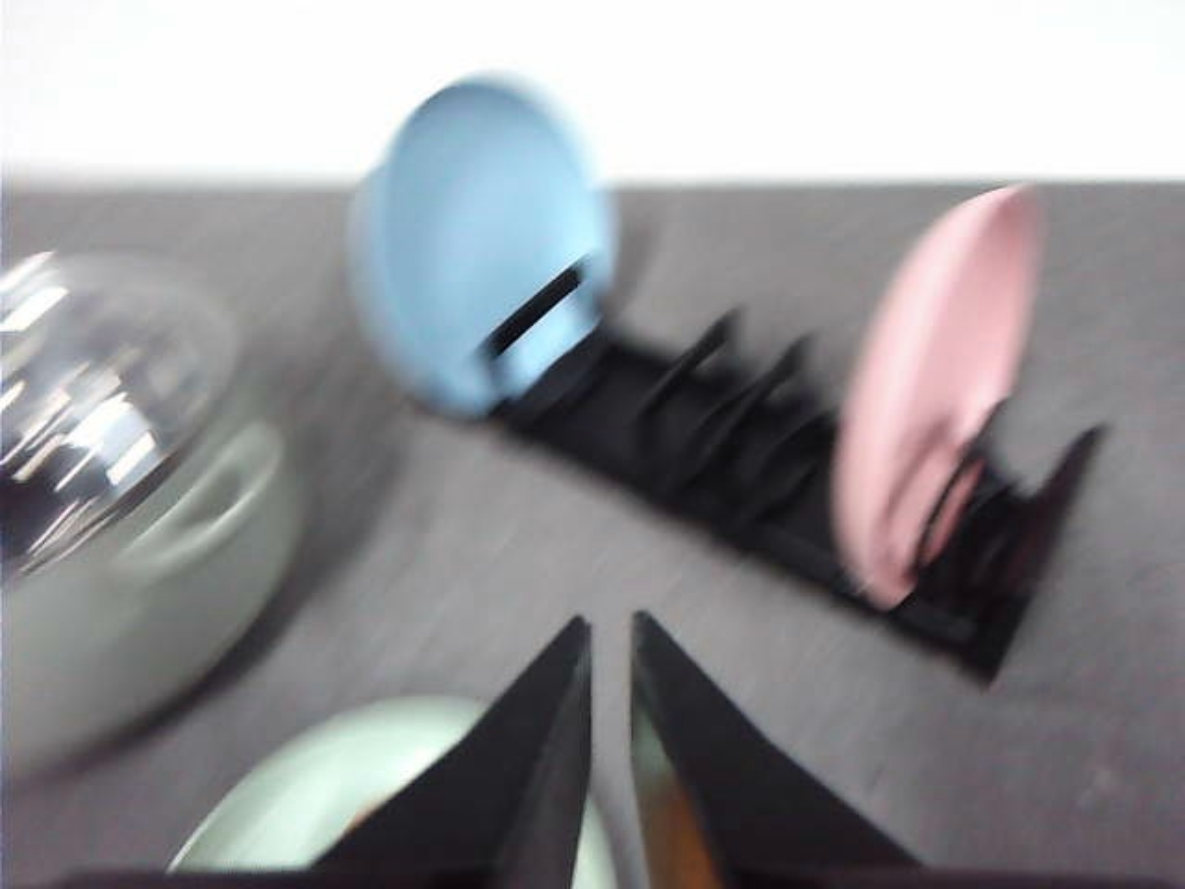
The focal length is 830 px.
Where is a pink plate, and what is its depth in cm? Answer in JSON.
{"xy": [945, 343], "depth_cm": 44.8}
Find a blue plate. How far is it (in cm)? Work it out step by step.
Location: (484, 202)
Edge pixels: (389, 152), (569, 347)
Size in the image = sqrt((569 - 389)**2 + (347 - 152)**2) = 265 px
Real size ~ 17.8 cm
Distance = focal length * real size / size in the image = 830 * 17.8 / 265 = 55.8 cm
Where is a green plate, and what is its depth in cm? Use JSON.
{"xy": [289, 810], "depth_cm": 38.9}
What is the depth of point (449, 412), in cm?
59.0
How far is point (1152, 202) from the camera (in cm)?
70.4
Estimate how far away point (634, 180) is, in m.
0.788
